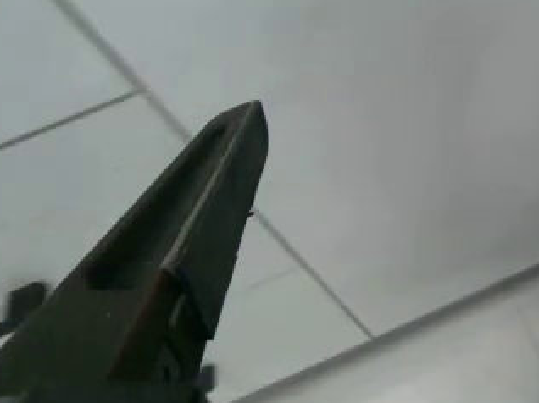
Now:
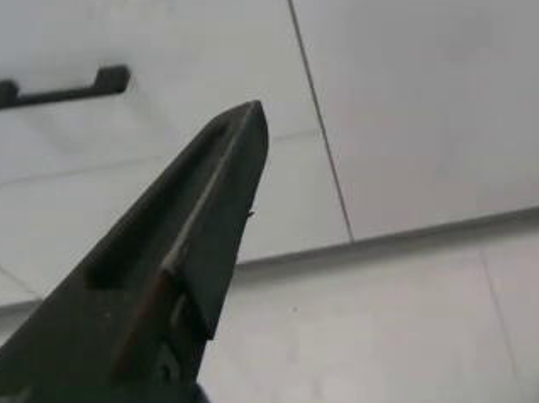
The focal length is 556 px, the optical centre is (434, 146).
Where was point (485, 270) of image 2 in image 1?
[523, 322]
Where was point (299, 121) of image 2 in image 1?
[269, 272]
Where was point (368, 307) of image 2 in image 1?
[406, 393]
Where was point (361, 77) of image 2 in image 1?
[327, 215]
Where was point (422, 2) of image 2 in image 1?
[375, 130]
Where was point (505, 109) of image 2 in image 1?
[507, 189]
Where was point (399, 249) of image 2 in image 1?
[425, 318]
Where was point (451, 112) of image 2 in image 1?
[445, 211]
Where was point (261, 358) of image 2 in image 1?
out of view
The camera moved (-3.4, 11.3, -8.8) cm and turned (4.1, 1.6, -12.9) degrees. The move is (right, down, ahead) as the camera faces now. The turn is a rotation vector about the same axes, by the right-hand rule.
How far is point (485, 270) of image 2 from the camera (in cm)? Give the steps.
Match in image 1: (523, 322)
Lens distortion: small
Corrected for the turn = (523, 322) rotated by (-4.1, -1.6, 12.9) degrees = (462, 380)
Parallax in y = 380 − 270 = 110 px
Pixels from centre = 380 − 146 = 234 px
Depth = (focal length × move down − pixels from centre × move ahead) / parallax = (556 × 11.3 − 234 × (-8.8)) / 110 = (6282.8 − (-2059.2)) / 110 = 8342 / 110 = 75.8 cm
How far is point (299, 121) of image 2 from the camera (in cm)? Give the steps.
Match in image 1: (269, 272)
Lens distortion: small
Corrected for the turn = (269, 272) rotated by (-4.1, -1.6, 12.9) degrees = (220, 272)
Parallax in y = 272 − 121 = 151 px
Pixels from centre = 272 − 146 = 126 px
Depth = (focal length × move down − pixels from centre × move ahead) / parallax = (556 × 11.3 − 126 × (-8.8)) / 151 = (6282.8 − (-1108.8)) / 151 = 7391.6 / 151 = 49.0 cm
